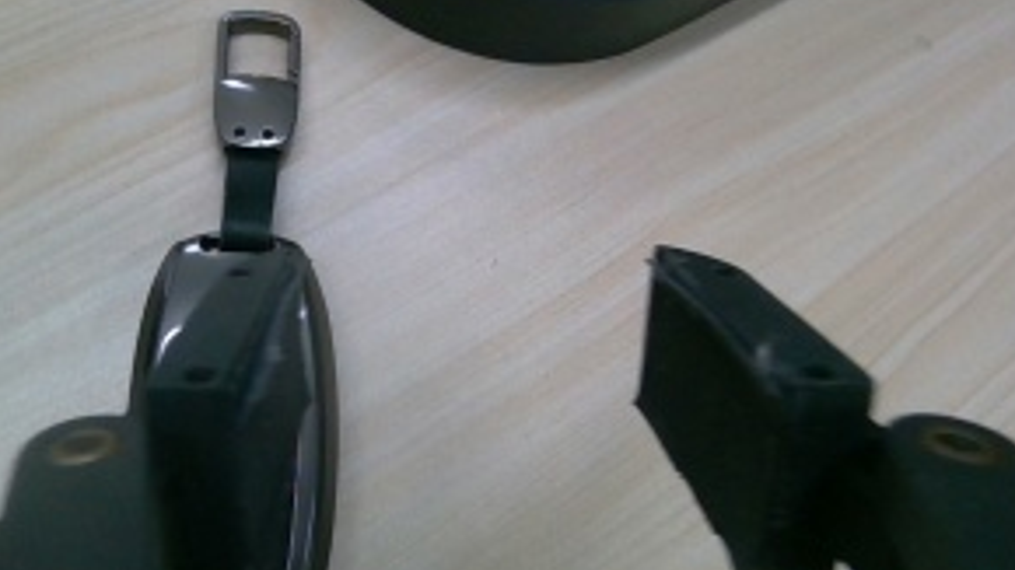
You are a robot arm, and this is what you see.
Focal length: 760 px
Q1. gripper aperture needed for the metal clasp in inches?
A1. 0.8 inches

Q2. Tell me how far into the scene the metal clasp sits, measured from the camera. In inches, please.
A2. 7.2 inches

